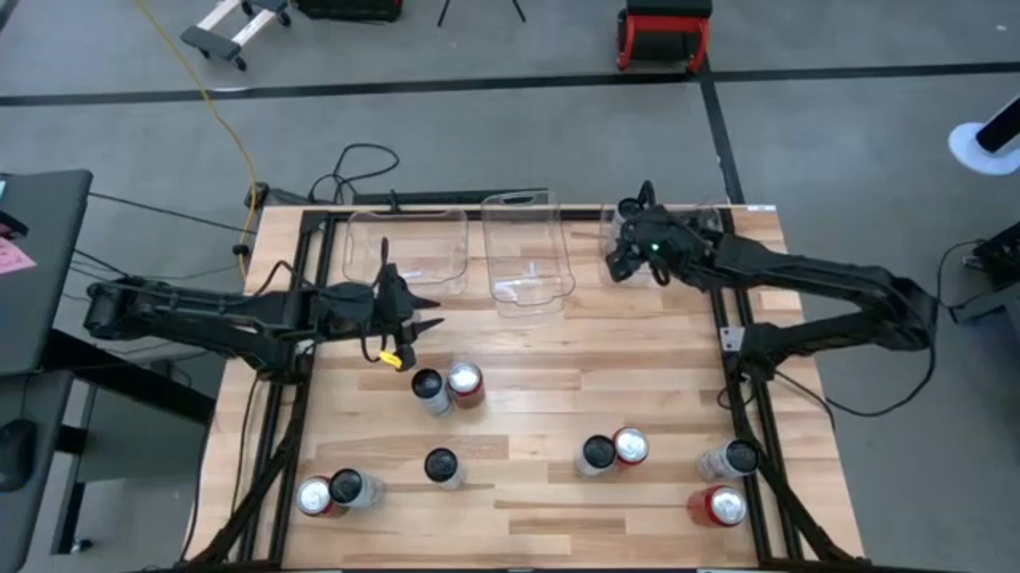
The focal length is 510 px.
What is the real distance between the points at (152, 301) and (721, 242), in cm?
81.5
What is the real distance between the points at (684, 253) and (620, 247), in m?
0.134
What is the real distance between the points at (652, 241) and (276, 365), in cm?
67.4
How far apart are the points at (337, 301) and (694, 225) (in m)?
0.610
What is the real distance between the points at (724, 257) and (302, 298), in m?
0.635
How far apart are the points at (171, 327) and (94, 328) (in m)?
0.094
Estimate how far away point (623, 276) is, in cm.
89.0
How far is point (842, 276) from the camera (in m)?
0.682
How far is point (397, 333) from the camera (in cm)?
85.1
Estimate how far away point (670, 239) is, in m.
0.752
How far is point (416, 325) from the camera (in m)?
0.848
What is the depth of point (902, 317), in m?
0.681
